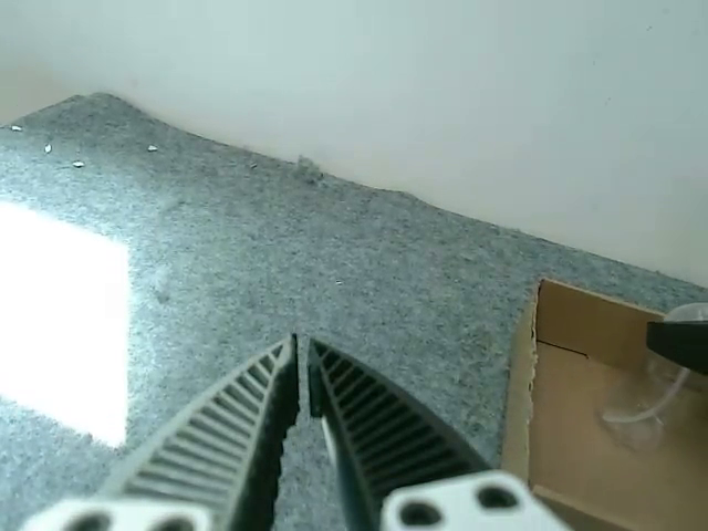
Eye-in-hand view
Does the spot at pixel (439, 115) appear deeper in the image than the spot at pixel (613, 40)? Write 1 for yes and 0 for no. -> 1
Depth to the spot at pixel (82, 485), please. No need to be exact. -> 23 cm
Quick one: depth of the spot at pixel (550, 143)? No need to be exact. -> 42 cm
